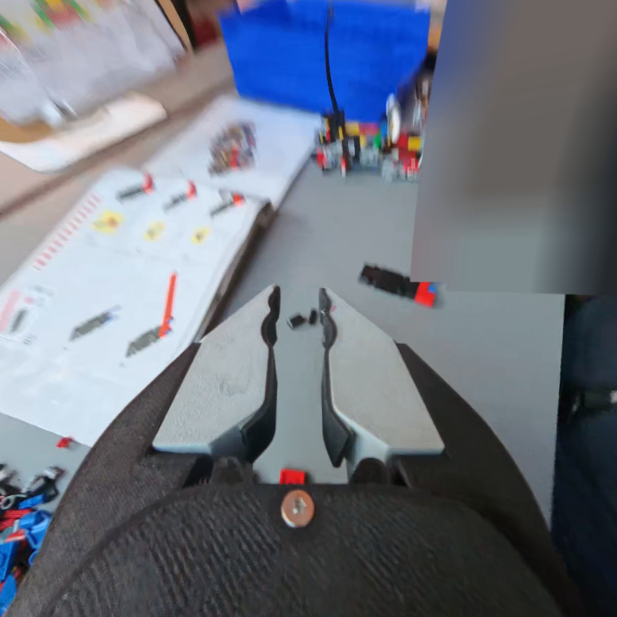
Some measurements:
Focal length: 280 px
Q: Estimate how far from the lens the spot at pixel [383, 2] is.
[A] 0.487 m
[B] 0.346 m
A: A
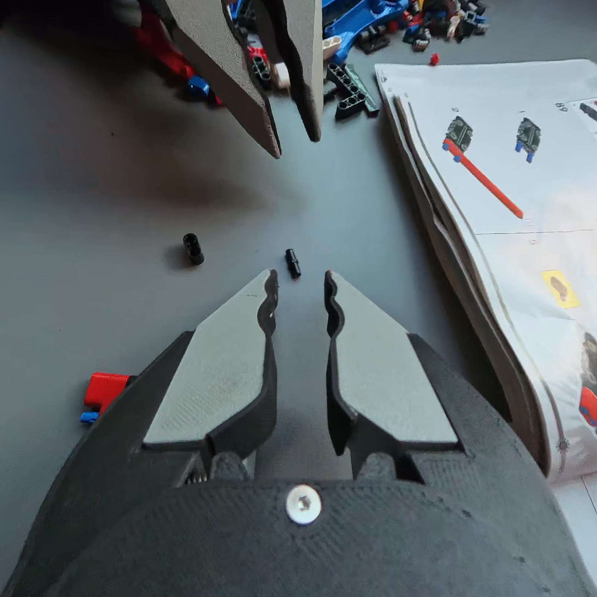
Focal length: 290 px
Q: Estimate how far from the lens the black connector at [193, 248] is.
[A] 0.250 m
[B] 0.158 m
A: B
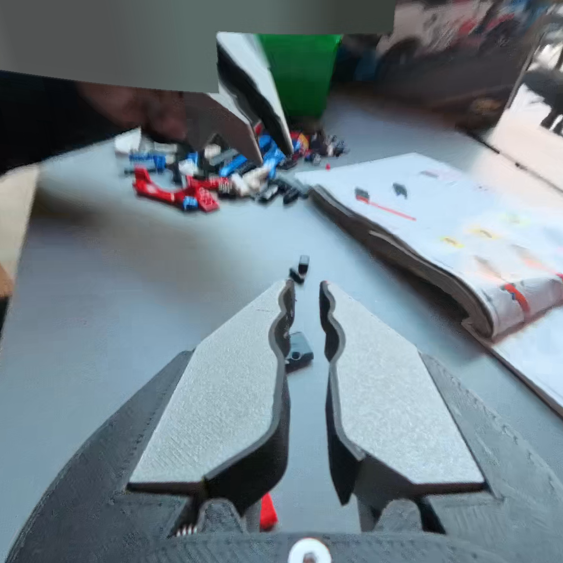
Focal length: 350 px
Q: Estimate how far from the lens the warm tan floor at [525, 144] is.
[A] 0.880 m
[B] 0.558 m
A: B
